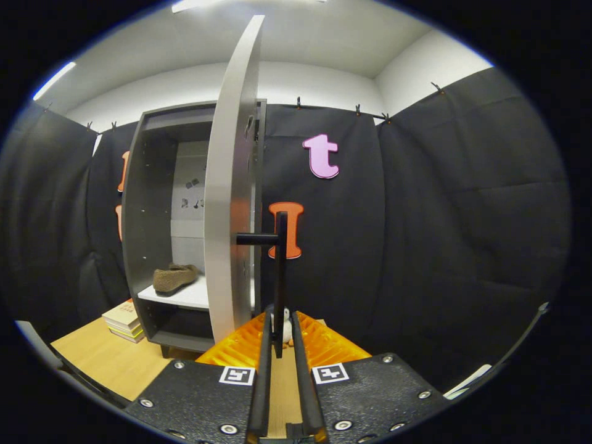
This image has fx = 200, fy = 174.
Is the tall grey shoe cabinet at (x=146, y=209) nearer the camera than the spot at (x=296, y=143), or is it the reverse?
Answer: The tall grey shoe cabinet at (x=146, y=209).
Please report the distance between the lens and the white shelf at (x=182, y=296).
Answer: 44 cm.
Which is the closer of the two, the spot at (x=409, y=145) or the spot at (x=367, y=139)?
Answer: The spot at (x=409, y=145).
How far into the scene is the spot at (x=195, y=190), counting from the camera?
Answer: 64 cm.
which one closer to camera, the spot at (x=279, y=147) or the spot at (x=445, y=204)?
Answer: The spot at (x=445, y=204).
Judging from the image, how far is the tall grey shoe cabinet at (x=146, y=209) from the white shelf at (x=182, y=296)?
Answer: 31 cm.
